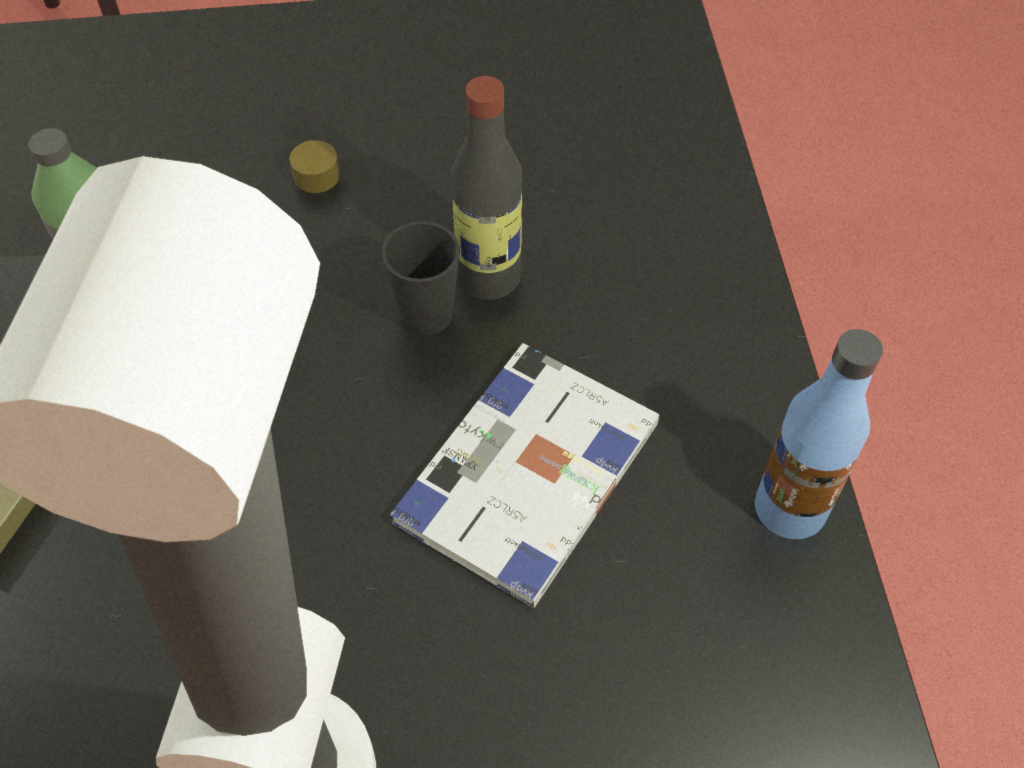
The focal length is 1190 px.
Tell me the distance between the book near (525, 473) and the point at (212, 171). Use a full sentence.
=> The book near (525, 473) and the point at (212, 171) sit about 24.6 inches from each other.
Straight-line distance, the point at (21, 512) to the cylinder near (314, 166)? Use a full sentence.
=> The distance separating the point at (21, 512) and the cylinder near (314, 166) is roughly 16.7 inches.
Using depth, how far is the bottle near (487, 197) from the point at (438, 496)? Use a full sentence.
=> The Euclidean distance from the bottle near (487, 197) to the point at (438, 496) measures 9.9 inches.
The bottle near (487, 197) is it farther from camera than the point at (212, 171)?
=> Yes.
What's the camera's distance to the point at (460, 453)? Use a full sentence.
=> From where the picture was taken, the point at (460, 453) is about 39.2 inches away.
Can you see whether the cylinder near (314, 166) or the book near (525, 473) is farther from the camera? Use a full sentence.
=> Of the cylinder near (314, 166) and the book near (525, 473), the one with the larger depth is the cylinder.
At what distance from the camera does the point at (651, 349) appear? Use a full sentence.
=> The point at (651, 349) has a depth from the camera of 42.3 inches.
